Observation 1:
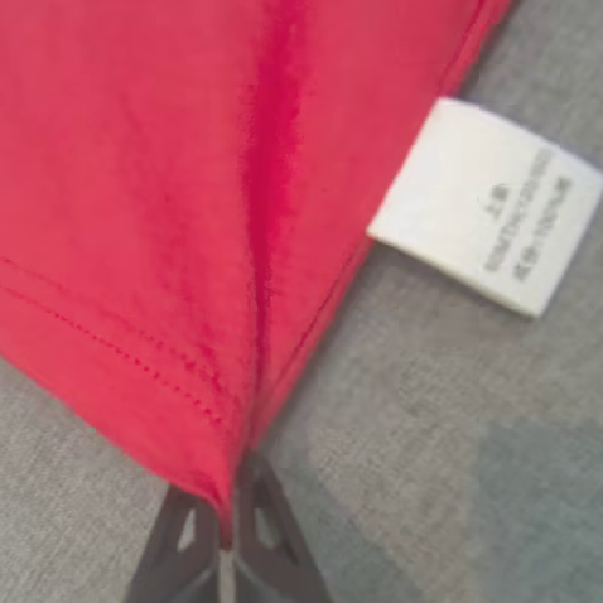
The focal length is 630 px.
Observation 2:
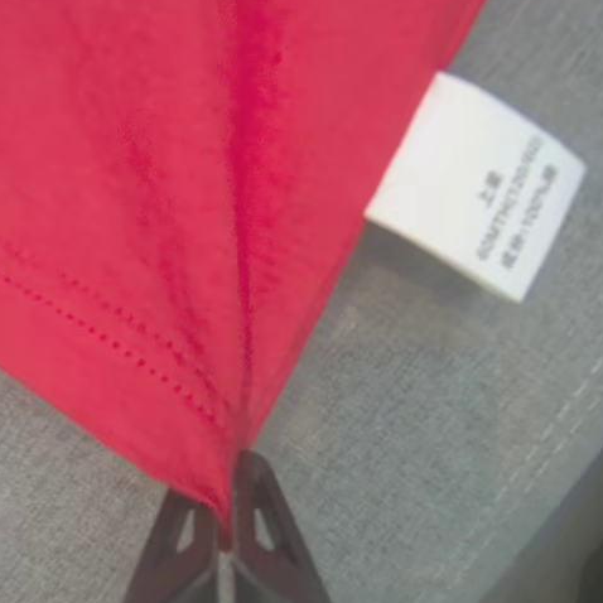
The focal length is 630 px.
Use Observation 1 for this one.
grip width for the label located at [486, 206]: 3 cm
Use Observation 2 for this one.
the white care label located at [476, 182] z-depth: 10 cm
